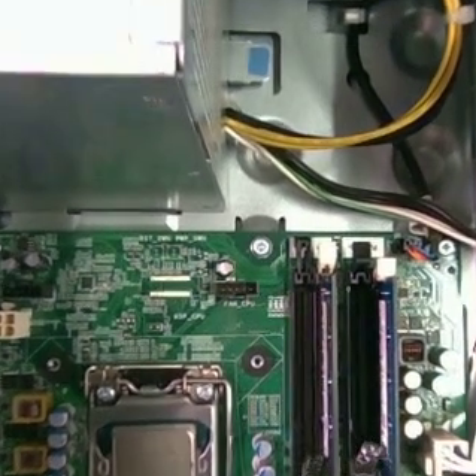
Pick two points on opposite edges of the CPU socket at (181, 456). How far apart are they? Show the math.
Physical span ≈ 5.1 cm
Endpoints: (90, 458), (231, 456)
Apparent span = √((231 − 90)² + (458 − 456)²) = 141 px
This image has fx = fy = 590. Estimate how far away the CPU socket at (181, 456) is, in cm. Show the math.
Distance from the camera = focal length × physical span ÷ apparent span = 590 × 5.1 ÷ 141 = 21.3 cm
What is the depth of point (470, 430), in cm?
23.9
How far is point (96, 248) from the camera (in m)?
0.222
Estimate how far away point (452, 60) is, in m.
0.178
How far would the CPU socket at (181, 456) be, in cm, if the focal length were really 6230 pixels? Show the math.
Distance from the camera = focal length × physical span ÷ apparent span = 6230 × 5.1 ÷ 141 = 225.3 cm
